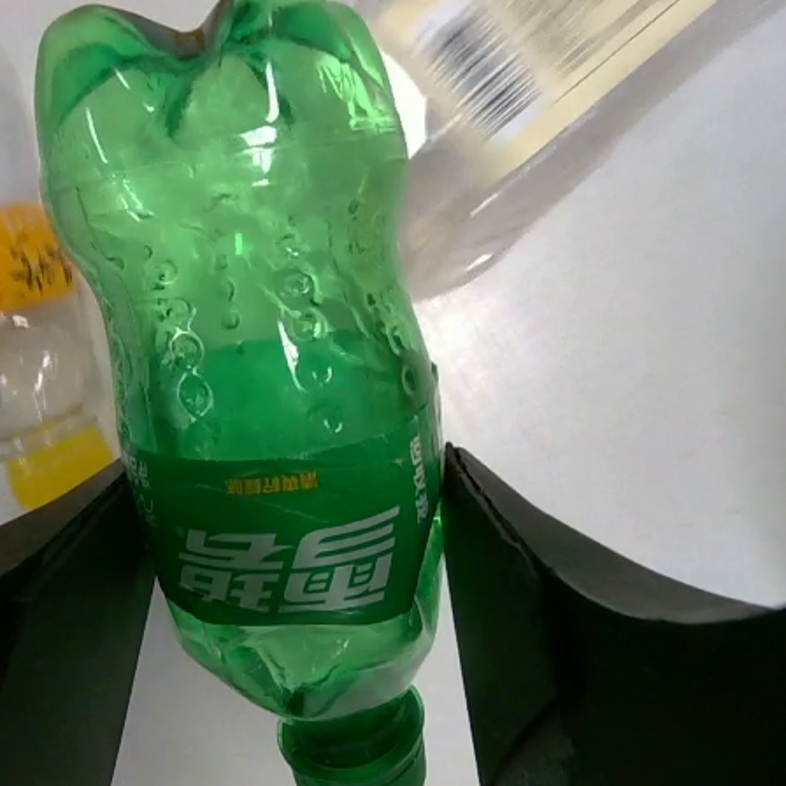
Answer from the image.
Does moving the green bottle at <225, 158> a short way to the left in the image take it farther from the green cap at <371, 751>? Yes
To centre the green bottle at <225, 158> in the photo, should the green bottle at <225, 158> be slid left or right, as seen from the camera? Right
